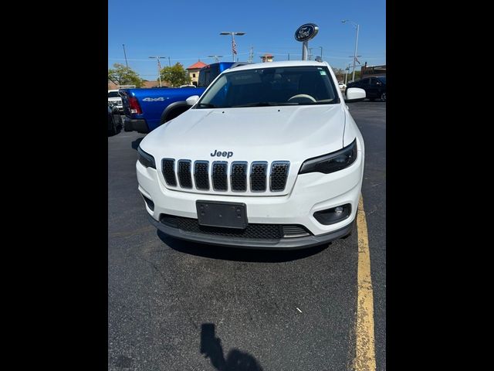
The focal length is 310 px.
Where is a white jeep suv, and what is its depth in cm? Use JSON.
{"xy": [258, 160], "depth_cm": 234.4}
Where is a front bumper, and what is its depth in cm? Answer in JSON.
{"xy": [264, 206], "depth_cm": 235.3}
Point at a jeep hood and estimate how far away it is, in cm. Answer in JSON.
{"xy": [250, 134], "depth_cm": 265.0}
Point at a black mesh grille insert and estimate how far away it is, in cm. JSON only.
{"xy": [235, 233], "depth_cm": 254.4}
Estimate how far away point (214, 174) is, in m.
2.429
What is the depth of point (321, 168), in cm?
235.8
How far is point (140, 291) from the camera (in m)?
2.766
